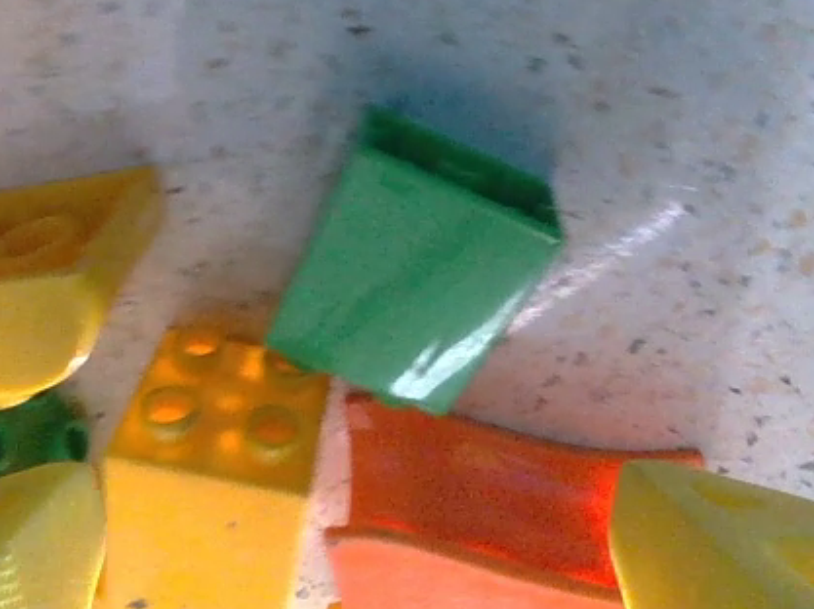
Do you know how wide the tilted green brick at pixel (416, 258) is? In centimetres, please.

roughly 3.1 centimetres

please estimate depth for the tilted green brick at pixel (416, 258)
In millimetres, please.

roughly 108 millimetres

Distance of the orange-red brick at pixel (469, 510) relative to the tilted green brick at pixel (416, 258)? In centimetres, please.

roughly 4.7 centimetres

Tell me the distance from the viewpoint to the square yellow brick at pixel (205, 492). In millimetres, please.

roughly 113 millimetres

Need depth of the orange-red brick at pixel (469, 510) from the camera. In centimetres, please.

roughly 12.5 centimetres

